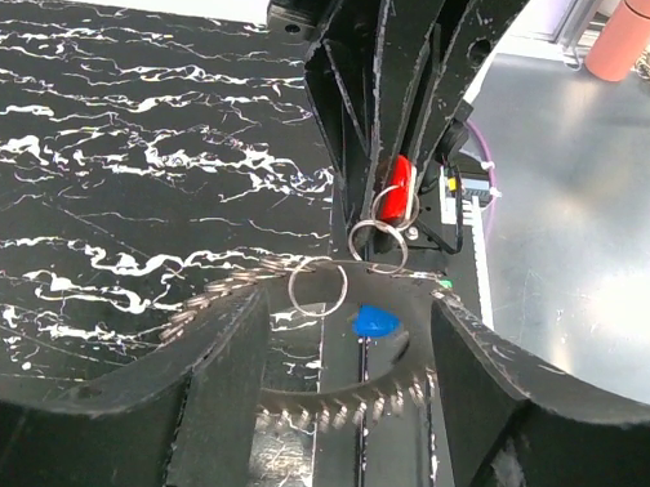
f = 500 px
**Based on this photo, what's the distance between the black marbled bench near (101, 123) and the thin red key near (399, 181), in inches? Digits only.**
20.8

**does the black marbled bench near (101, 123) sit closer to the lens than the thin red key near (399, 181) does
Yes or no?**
No.

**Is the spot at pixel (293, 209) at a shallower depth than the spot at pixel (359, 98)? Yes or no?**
No.

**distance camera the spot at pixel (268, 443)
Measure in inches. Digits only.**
17.0

